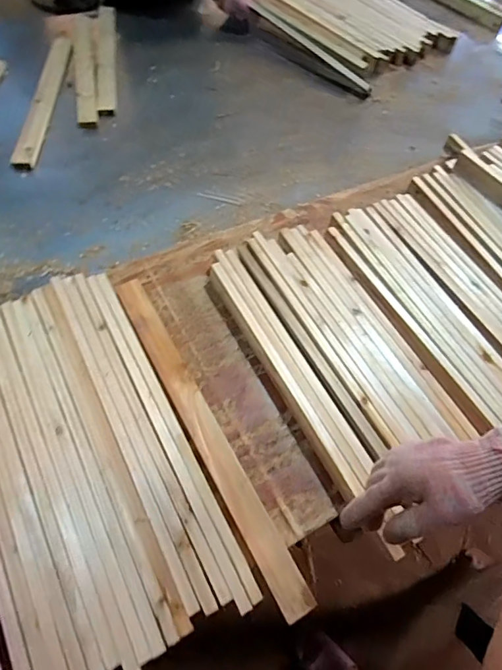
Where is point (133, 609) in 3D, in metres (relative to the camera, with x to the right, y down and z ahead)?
(-0.124, 0.288, 0.468)

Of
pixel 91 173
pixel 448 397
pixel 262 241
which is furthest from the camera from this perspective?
pixel 91 173

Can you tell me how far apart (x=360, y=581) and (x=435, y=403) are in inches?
29.23

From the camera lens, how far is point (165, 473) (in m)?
0.542

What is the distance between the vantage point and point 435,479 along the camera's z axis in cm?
40.9

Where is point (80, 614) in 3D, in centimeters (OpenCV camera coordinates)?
(-17.7, 28.9, 46.1)

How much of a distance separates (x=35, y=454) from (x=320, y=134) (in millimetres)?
887

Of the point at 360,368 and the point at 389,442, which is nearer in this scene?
the point at 389,442

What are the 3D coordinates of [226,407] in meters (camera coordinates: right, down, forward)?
(-0.034, 0.104, 0.634)

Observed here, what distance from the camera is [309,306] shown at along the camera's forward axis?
0.687 metres

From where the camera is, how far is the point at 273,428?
625 mm

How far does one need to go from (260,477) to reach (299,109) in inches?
35.45

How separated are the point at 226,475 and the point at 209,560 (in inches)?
4.10

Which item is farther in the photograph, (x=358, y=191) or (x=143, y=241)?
(x=358, y=191)

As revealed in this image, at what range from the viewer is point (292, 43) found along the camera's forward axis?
3.931 ft

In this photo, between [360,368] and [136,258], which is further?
[136,258]

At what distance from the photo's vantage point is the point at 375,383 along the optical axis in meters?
0.629

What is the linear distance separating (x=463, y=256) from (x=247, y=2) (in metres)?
0.936

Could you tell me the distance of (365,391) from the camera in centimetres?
62.2

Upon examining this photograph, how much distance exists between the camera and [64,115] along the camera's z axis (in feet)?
3.148

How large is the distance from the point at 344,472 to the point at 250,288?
30.3cm

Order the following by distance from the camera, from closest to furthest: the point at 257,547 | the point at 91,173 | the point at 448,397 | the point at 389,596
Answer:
1. the point at 257,547
2. the point at 448,397
3. the point at 91,173
4. the point at 389,596

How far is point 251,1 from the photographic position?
3.894 feet
